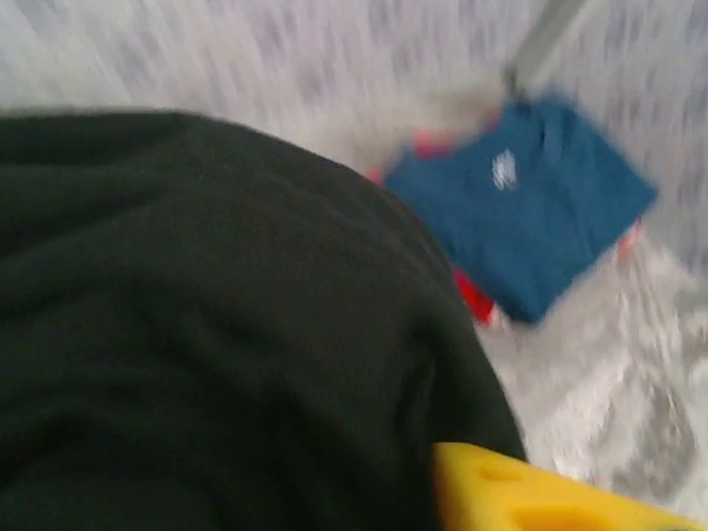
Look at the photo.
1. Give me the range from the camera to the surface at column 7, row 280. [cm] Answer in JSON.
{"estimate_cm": 8.4}
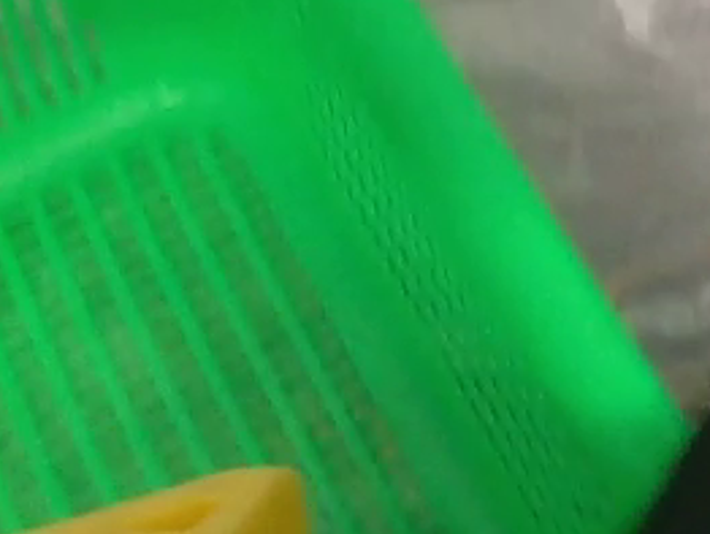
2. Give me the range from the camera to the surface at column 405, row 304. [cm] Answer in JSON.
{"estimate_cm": 28.0}
